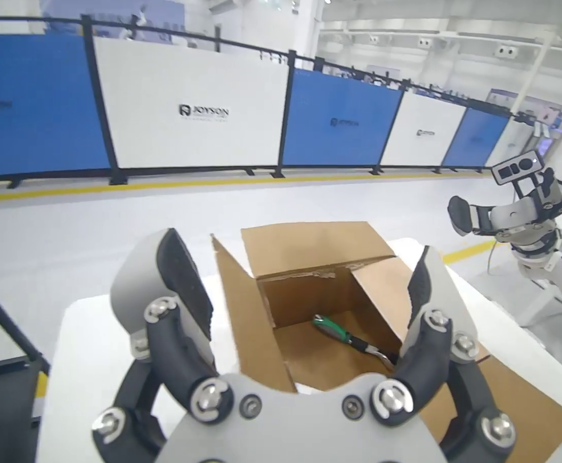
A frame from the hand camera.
Query: Need the farther of the spot at <137, 57> and the spot at <201, 435> from the camera.
Result: When the spot at <137, 57> and the spot at <201, 435> are compared by camera distance, the farther is the spot at <137, 57>.
Query: Estimate, in the real 3D scene, the distance from the spot at <137, 57> to the spot at <201, 435>.
Result: A straight line from the spot at <137, 57> to the spot at <201, 435> would be 243.0 cm long.
Query: between the spot at <499, 221> and the spot at <255, 194> which is further from camera
Result: Comparing how far the spot at <499, 221> and the spot at <255, 194> are from the camera, the farther is the spot at <255, 194>.
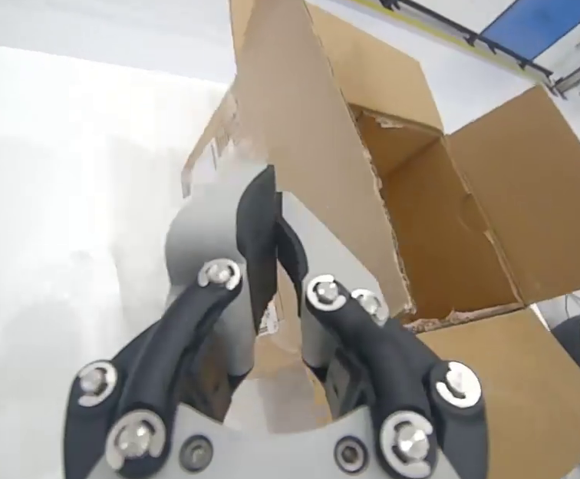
Query: Need the farther of the spot at <206, 73> and the spot at <318, 320> from the camera.
Result: When the spot at <206, 73> and the spot at <318, 320> are compared by camera distance, the farther is the spot at <206, 73>.
Query: Estimate, in the real 3D scene, the distance from the spot at <139, 43> to the spot at <512, 300>.
Result: A straight line from the spot at <139, 43> to the spot at <512, 300> would be 152.1 cm long.
Query: between the spot at <132, 454> and the spot at <512, 300> which is further from camera
Result: Comparing how far the spot at <132, 454> and the spot at <512, 300> are from the camera, the farther is the spot at <512, 300>.
